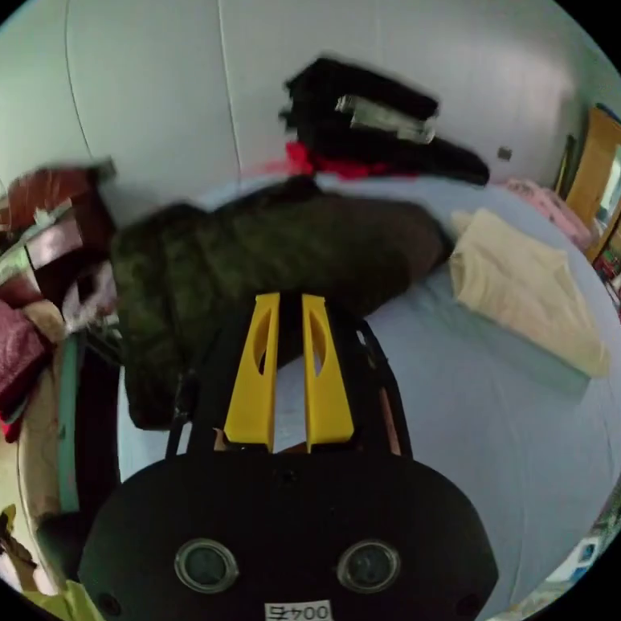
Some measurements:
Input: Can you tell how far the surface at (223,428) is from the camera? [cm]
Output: 5.9 cm
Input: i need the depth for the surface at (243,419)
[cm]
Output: 6.2 cm
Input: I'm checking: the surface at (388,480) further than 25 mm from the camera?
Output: Yes
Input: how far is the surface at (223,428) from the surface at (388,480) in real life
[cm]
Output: 4.9 cm
